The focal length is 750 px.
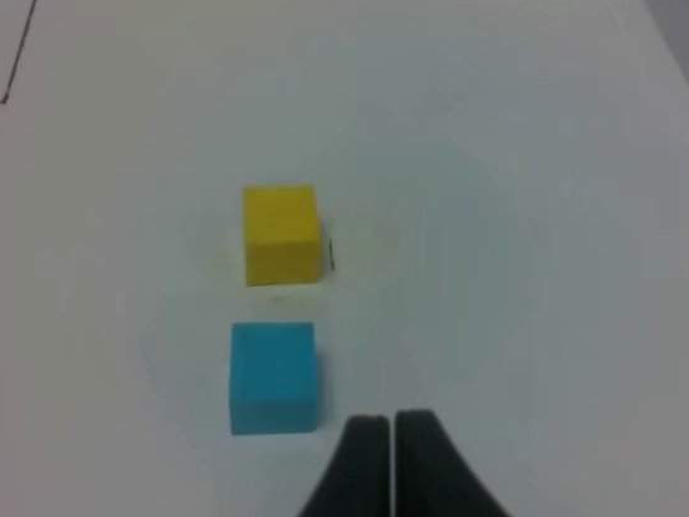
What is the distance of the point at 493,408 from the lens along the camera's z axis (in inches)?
14.78

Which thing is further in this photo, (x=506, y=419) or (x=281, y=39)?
(x=281, y=39)

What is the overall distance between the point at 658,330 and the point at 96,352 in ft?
0.969

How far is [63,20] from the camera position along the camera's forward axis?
1.781 ft

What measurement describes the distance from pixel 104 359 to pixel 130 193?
0.112 metres

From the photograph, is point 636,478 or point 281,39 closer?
point 636,478

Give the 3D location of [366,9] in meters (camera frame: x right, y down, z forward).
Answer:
(0.017, -0.190, 0.581)

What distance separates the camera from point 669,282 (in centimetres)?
43.3

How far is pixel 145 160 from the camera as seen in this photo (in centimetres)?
46.5

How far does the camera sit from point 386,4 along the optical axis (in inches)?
23.10

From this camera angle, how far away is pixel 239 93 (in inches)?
20.04

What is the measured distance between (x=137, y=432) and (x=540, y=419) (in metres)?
0.193

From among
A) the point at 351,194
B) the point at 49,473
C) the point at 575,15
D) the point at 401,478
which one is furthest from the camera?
the point at 575,15

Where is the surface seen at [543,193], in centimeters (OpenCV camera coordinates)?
(12.4, -4.1, 47.2)

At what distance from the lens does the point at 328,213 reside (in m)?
0.450

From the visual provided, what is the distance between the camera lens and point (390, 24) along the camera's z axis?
1.873ft

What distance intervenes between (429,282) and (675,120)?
0.762 feet

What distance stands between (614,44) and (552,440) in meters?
0.340

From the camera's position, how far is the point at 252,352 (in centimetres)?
34.6

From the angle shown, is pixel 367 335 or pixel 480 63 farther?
pixel 480 63

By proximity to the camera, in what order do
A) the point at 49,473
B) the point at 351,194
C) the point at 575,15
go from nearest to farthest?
the point at 49,473 < the point at 351,194 < the point at 575,15

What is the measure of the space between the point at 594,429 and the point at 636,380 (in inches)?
1.58

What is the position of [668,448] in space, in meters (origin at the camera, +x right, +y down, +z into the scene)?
(0.156, 0.092, 0.367)
